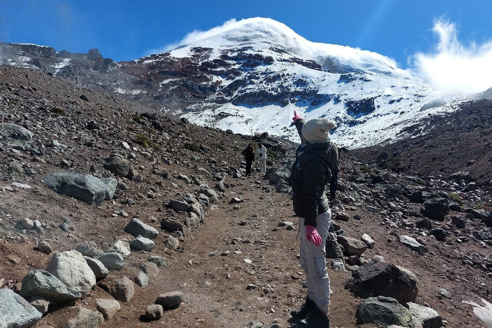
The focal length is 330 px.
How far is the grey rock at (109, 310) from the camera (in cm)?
399.0
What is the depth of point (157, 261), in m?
5.750
